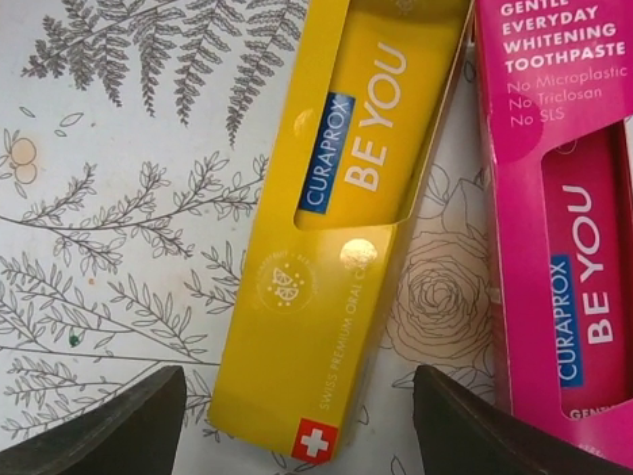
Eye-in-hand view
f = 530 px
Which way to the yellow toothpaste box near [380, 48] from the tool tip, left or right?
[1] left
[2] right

2

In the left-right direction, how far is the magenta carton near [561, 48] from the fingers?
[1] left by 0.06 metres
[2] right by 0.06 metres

2

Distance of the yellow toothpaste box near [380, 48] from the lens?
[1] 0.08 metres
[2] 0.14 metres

2

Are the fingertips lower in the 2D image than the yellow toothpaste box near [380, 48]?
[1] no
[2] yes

2

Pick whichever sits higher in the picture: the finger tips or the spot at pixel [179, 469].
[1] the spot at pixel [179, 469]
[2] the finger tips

2

